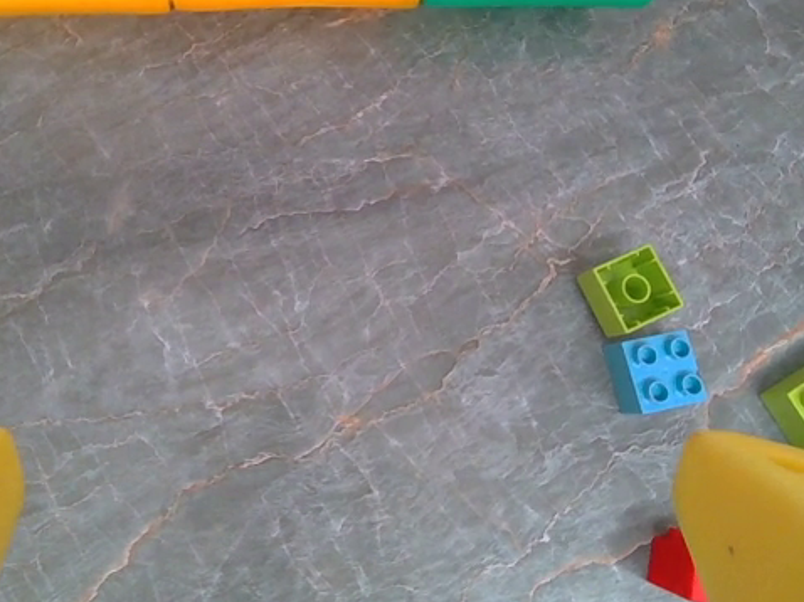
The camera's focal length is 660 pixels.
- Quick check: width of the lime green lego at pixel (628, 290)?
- 0.036 m
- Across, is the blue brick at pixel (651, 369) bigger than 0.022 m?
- yes
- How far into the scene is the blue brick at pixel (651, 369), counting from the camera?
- 0.292 m
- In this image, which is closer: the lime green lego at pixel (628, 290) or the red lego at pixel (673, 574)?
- the red lego
